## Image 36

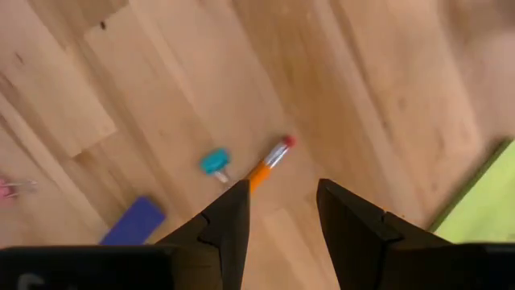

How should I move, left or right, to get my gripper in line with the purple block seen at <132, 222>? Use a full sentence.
The lateral correction needed for the purple block seen at <132, 222> is to the left.

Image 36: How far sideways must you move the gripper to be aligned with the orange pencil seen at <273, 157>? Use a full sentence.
With respect to the gripper tips, the lateral displacement of the orange pencil seen at <273, 157> is 0.4 centimetres left.

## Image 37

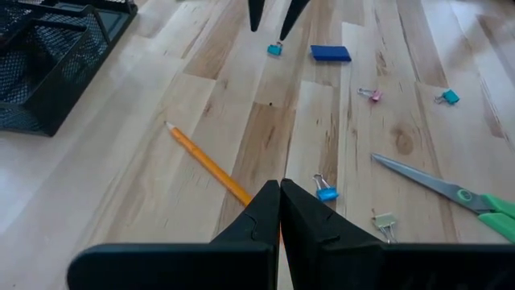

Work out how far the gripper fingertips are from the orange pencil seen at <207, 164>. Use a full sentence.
The Euclidean distance from the gripper fingertips to the orange pencil seen at <207, 164> is 11.2 centimetres.

